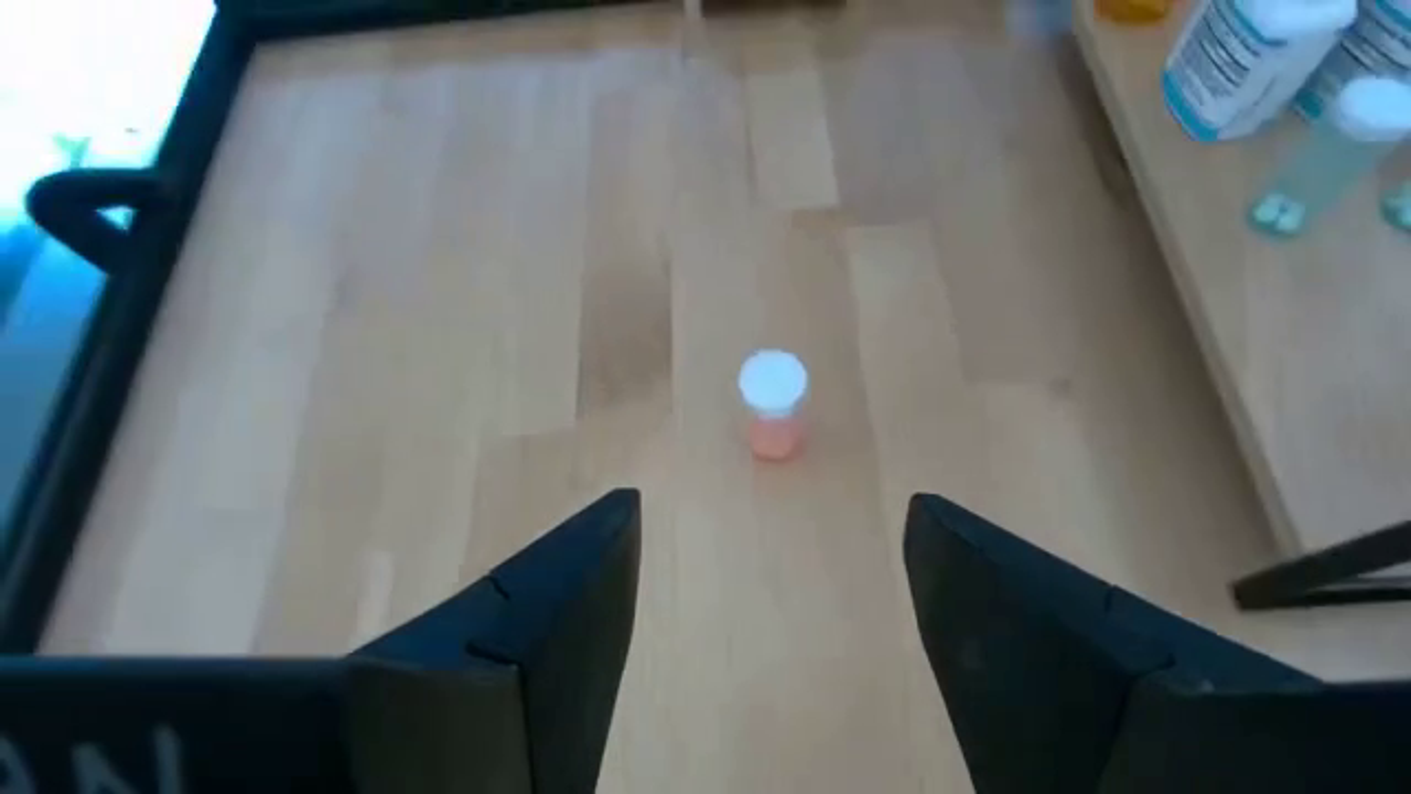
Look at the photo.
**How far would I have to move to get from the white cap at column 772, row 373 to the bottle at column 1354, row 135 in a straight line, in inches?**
Around 8.9 inches.

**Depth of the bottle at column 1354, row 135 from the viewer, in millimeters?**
Around 256 millimeters.

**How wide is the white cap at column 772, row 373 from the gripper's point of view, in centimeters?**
Around 2.5 centimeters.

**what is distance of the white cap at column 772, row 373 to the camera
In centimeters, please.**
Around 27.7 centimeters.

